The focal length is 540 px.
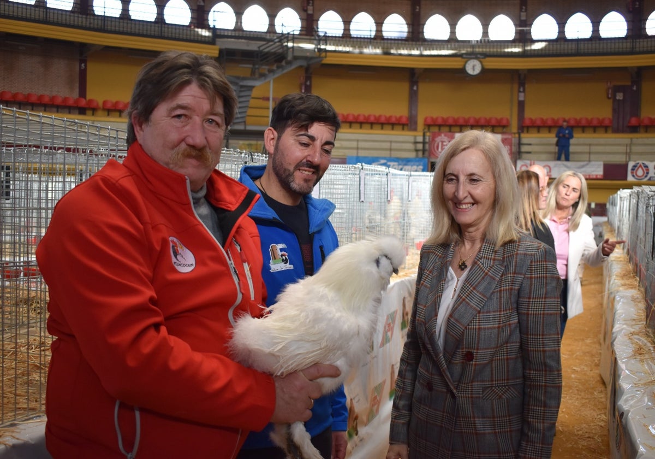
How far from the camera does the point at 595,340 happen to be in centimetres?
726

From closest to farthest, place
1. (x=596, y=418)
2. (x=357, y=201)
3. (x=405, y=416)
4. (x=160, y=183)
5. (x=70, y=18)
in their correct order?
1. (x=160, y=183)
2. (x=405, y=416)
3. (x=596, y=418)
4. (x=357, y=201)
5. (x=70, y=18)

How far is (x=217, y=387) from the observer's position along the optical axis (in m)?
1.15

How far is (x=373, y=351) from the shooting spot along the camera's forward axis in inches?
147

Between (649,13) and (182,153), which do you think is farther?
(649,13)

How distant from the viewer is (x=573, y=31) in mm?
22453

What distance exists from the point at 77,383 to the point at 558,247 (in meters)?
4.00

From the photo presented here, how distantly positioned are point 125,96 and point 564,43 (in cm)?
1728

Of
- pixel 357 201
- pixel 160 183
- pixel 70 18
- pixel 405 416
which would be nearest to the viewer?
pixel 160 183

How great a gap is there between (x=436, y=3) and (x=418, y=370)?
23886 millimetres

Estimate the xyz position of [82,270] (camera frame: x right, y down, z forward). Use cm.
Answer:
(-48, 8, 105)

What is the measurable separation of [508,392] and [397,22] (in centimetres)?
2348

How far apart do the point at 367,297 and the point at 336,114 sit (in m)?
1.04

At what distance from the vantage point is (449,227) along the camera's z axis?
212 cm

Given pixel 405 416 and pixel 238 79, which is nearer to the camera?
pixel 405 416

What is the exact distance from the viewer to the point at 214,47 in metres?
19.5

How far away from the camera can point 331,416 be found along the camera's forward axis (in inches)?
80.0

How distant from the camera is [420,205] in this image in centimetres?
831

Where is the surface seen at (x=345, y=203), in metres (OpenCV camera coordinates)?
(0.19, -0.27, 5.58)

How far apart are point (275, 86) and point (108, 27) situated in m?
6.55

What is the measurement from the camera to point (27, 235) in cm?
292

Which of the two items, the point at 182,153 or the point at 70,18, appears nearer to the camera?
the point at 182,153

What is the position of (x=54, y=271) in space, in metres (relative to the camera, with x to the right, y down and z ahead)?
(-0.54, 0.08, 1.07)
